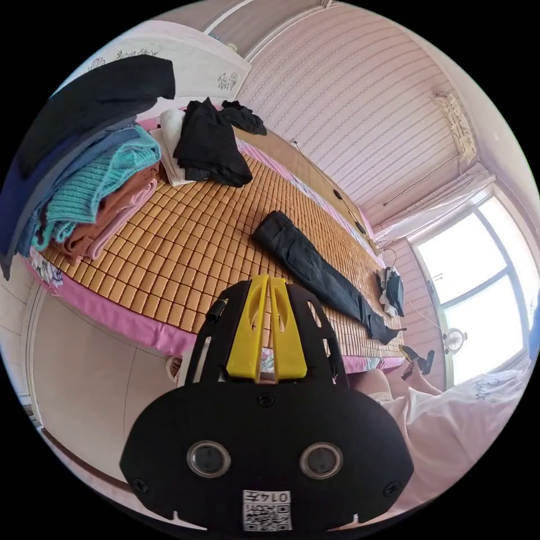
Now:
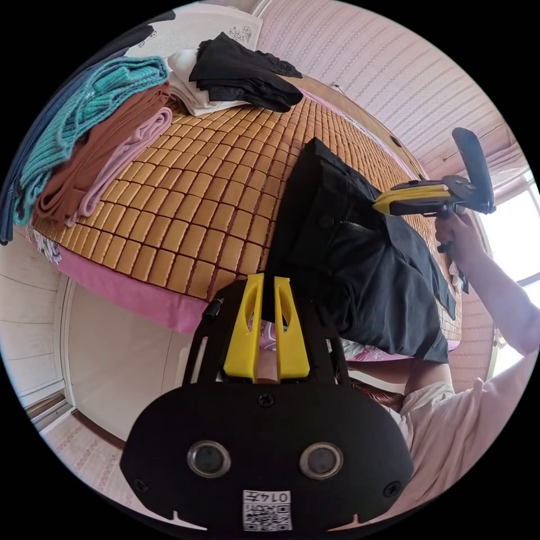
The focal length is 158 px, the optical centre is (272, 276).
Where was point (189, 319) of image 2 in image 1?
[166, 339]
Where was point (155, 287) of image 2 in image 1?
[146, 318]
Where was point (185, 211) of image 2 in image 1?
[166, 270]
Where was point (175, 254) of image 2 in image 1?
[160, 298]
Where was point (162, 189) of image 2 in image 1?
[150, 252]
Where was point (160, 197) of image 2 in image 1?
[148, 257]
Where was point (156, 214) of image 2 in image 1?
[147, 270]
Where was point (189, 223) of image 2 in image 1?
[168, 279]
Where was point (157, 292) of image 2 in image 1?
[148, 321]
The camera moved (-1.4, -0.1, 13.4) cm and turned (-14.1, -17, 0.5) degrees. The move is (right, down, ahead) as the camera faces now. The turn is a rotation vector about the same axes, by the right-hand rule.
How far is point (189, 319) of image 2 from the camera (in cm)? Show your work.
In image 1: (166, 339)
Lens distortion: too large to triangulate
Depth ≈ 16.1 cm
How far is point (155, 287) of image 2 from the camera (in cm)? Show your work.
In image 1: (146, 318)
Lens distortion: too large to triangulate
Depth ≈ 14.1 cm
